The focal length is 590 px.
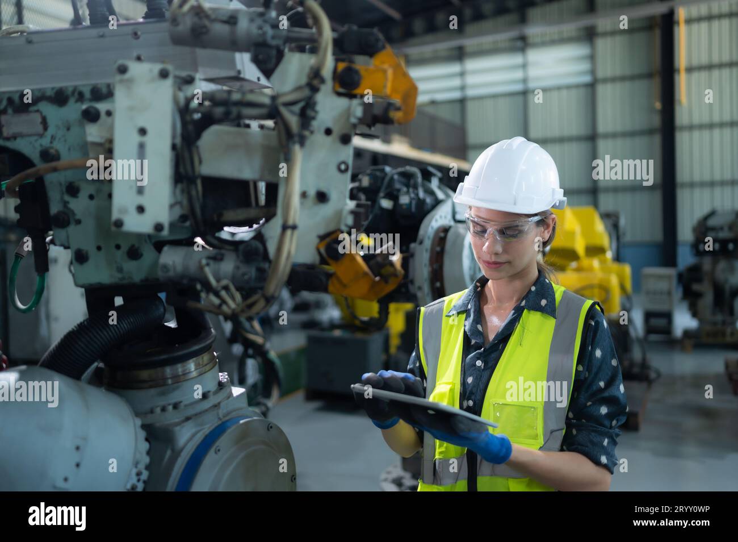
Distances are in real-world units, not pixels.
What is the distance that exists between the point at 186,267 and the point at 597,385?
105cm

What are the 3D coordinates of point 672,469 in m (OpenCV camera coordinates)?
(2.15, 1.40, 4.14)

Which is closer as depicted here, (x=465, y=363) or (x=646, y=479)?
(x=465, y=363)

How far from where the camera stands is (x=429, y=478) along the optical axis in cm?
145

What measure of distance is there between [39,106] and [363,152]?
5781 millimetres

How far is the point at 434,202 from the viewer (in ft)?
10.5

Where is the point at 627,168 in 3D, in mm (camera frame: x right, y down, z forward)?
(6095, -2415, 13805)

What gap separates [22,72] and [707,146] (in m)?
14.9

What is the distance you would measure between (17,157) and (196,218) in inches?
23.3

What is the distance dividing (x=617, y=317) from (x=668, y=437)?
1612mm

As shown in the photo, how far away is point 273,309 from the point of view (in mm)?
9461

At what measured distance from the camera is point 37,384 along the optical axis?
1.38 metres

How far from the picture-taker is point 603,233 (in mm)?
6625

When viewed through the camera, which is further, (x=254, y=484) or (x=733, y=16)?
(x=733, y=16)

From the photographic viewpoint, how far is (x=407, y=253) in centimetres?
313

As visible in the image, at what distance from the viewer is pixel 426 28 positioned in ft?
48.1

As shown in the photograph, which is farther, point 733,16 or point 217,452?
point 733,16

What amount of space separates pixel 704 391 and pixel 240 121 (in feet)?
19.5

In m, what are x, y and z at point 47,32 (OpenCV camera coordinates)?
(-0.89, -0.66, 1.63)

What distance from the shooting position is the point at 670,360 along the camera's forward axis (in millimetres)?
7406

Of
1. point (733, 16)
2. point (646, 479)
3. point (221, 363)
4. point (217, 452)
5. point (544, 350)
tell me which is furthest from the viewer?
point (733, 16)

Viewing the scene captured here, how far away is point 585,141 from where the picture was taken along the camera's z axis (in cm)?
1455

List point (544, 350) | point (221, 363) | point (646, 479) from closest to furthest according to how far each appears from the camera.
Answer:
point (544, 350) → point (646, 479) → point (221, 363)
